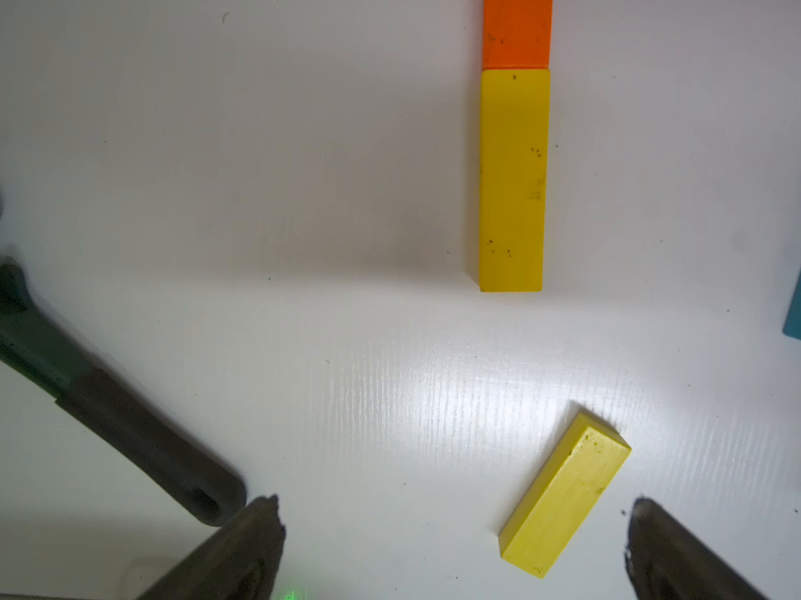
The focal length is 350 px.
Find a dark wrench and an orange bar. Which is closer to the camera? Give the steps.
Dark wrench: pixel (111, 418), depth ≈ 18.2 cm
Orange bar: pixel (516, 33), depth ≈ 14.9 cm
Comparison: 14.9 < 18.2
Answer: orange bar
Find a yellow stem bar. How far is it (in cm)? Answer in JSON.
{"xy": [512, 181], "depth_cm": 16.0}
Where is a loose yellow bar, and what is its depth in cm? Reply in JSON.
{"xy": [562, 495], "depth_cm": 19.1}
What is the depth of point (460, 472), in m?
0.20
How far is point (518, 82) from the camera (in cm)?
15.2
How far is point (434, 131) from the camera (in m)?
0.17
